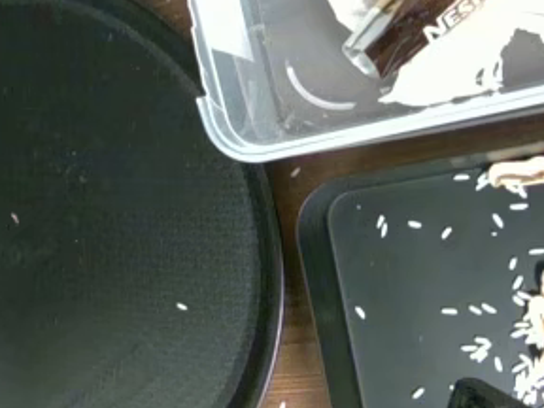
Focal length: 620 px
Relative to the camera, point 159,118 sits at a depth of 13.5 inches.
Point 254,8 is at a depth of 12.5 inches.
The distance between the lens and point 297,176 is 13.1 inches.
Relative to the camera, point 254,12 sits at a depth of 12.4 inches.
